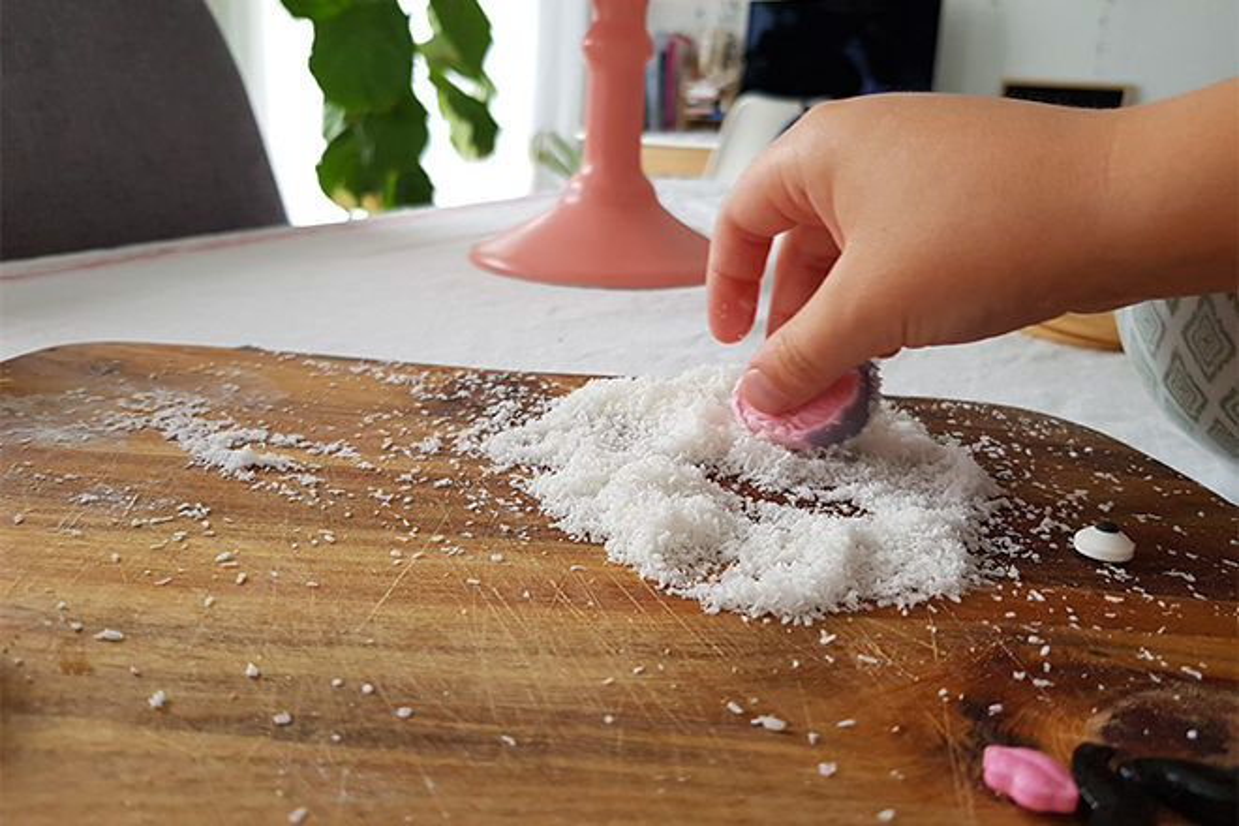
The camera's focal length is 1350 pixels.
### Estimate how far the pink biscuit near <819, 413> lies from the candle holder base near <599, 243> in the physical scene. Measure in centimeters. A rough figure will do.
23 cm

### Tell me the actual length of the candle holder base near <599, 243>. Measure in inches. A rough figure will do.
4 in

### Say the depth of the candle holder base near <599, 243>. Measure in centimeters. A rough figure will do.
60 cm

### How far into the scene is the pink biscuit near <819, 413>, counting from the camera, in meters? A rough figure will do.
0.39 m

